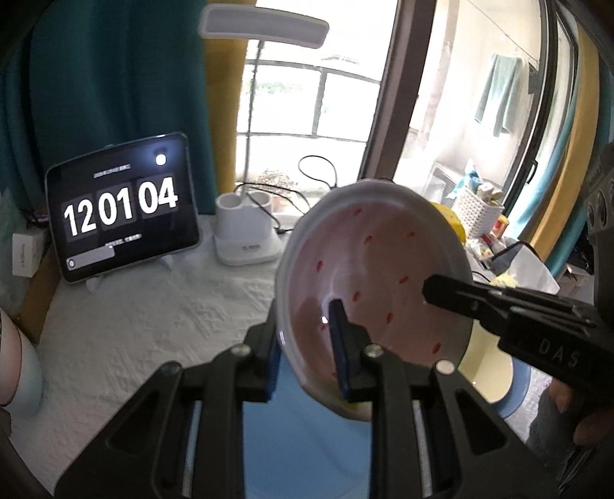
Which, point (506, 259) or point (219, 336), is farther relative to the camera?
point (506, 259)

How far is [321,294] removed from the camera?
0.14 meters

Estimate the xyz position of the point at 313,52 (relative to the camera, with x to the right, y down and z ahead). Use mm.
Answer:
(64, -1513, 1360)

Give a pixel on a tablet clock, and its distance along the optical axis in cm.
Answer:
(119, 209), 25.5 cm

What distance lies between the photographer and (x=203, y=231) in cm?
37.6

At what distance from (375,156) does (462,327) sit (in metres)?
0.50

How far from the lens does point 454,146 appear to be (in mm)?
2025

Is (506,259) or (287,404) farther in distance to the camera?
(506,259)

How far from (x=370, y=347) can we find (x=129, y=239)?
0.34 meters

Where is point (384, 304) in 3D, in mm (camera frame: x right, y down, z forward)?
(54, 38, 149)

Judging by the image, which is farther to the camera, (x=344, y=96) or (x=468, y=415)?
(x=344, y=96)

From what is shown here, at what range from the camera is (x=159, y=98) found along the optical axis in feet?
0.75

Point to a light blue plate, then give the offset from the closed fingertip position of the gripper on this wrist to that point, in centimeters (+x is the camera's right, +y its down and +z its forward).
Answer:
(307, 441), offset (0.3, 15.0, 3.8)

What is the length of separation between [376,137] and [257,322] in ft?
1.57

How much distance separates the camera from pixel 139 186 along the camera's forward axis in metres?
0.27

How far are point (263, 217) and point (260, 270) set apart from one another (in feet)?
0.27

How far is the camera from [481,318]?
85 millimetres

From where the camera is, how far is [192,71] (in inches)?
8.32

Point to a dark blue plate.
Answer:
[518, 388]

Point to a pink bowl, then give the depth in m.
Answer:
[372,276], 0.153 m

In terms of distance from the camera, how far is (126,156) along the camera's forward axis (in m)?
0.24
